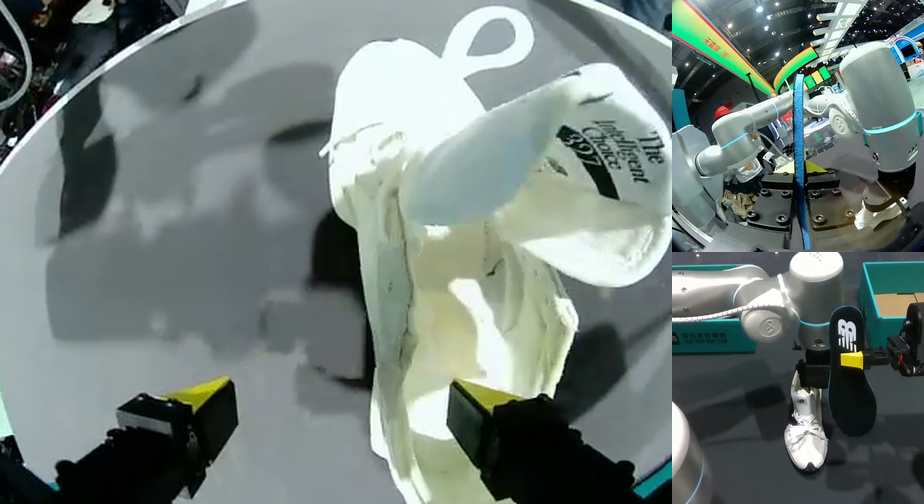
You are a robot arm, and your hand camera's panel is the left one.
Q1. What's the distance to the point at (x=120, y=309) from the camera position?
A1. 9.0 in

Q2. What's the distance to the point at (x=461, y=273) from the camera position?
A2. 6.7 in

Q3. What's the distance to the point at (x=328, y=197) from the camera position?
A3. 8.2 in

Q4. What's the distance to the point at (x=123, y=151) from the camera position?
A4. 9.7 in

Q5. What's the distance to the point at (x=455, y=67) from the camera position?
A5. 8.2 in

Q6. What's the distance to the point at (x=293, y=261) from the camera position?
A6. 8.2 in

